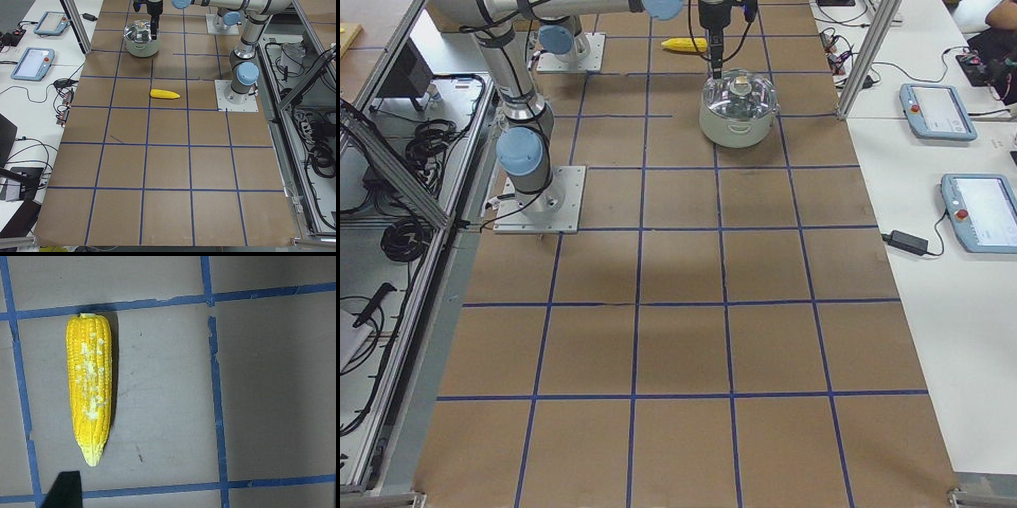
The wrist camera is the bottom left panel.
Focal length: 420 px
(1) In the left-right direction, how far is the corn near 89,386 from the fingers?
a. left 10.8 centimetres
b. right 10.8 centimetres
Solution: a
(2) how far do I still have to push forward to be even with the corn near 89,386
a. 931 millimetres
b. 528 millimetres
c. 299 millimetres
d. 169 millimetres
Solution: c
